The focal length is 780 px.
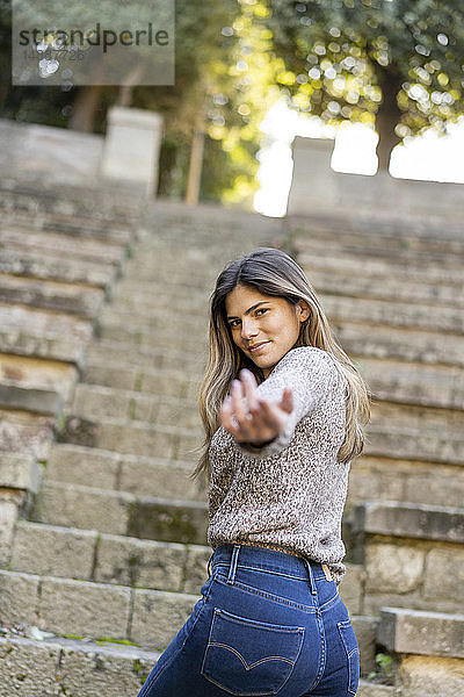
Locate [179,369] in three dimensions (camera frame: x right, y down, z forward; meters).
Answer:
(-0.35, 0.14, 5.12)

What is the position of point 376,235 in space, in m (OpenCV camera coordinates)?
(1.48, -1.16, 7.98)

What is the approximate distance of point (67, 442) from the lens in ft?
13.5

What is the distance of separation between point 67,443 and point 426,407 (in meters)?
2.09

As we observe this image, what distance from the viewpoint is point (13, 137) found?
10195 millimetres

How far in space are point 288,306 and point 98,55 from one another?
13683mm

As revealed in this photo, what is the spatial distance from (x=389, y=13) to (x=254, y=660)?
12.2m

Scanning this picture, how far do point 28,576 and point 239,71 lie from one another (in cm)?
1453

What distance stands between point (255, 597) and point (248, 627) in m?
0.06

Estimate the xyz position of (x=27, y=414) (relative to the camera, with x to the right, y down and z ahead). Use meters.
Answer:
(-1.03, 0.33, 3.92)

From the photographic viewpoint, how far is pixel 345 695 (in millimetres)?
1718

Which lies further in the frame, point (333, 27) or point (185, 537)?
point (333, 27)

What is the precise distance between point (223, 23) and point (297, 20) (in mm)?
1915

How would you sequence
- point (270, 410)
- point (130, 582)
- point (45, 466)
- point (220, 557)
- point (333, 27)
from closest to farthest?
point (270, 410)
point (220, 557)
point (130, 582)
point (45, 466)
point (333, 27)

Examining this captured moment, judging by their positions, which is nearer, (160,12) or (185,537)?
(185,537)

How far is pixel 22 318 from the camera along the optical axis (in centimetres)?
520

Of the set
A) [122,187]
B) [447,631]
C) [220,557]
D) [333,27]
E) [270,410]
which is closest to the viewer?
[270,410]

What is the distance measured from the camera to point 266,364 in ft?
6.13

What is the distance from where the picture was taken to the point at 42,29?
41.3 ft

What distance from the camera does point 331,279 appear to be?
20.7ft

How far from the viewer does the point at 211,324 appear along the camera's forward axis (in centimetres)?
202

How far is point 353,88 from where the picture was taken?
1416 cm

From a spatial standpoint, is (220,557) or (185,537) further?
(185,537)
